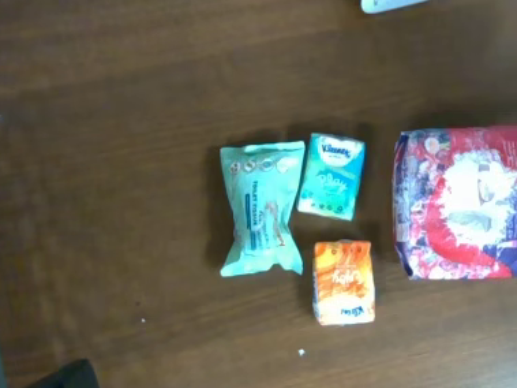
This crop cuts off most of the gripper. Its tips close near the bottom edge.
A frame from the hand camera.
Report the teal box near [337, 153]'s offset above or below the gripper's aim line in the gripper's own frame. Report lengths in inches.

Down: 2.0 inches.

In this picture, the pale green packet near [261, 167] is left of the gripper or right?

Left.

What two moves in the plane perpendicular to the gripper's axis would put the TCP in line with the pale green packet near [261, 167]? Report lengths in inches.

Left: 2.2 inches, down: 2.2 inches.

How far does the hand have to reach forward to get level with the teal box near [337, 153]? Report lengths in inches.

13.0 inches.

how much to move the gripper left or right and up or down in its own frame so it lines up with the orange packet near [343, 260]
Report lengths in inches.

Right: 0.7 inches, down: 5.3 inches.

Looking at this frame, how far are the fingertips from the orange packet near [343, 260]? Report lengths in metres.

0.312 metres.

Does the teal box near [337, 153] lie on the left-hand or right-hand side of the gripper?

Right.

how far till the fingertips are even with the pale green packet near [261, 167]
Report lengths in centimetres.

30.7 centimetres.

